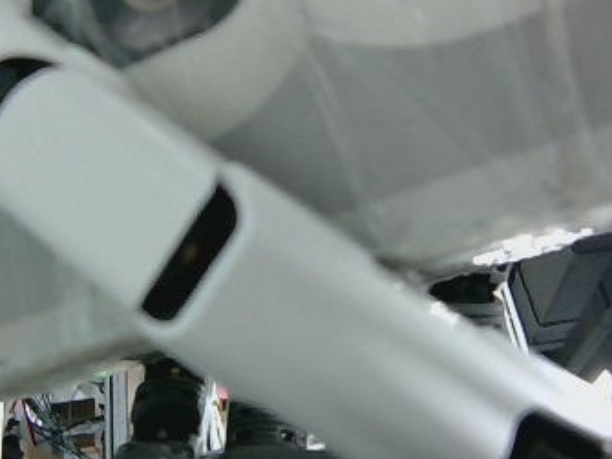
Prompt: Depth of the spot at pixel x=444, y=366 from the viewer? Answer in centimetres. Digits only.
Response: 12.5

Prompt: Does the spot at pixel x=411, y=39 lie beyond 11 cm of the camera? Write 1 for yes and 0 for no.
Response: 1

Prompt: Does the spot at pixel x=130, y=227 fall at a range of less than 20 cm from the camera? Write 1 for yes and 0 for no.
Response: 1

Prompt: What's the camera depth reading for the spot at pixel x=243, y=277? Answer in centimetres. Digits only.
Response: 13.1

